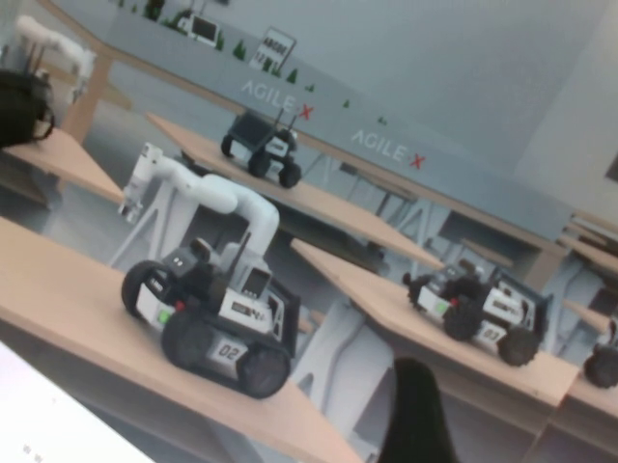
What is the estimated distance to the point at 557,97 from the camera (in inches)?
6.14

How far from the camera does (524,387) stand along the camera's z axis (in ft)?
0.518

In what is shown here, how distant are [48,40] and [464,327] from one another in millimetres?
170

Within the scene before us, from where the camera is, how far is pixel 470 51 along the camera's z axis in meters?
0.160

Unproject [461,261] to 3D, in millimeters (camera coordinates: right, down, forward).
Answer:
(42, 5, 160)

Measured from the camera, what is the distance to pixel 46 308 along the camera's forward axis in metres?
0.200

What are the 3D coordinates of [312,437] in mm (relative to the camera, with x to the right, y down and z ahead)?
(1, 56, 172)

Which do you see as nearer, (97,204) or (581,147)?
(581,147)

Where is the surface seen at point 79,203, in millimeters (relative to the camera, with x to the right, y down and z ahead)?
(-76, -14, 198)

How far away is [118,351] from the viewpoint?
0.624 ft

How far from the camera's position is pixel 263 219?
0.571 ft

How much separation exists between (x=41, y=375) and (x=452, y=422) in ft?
0.446

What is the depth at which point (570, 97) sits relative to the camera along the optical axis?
156mm

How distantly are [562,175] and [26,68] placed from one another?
18.1cm

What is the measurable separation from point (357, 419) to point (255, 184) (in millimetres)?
75

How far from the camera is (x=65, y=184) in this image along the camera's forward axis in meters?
0.200

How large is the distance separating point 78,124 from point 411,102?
0.112 meters

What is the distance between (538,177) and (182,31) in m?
0.116

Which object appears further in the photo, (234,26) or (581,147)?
(234,26)

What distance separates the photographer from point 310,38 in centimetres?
17.1
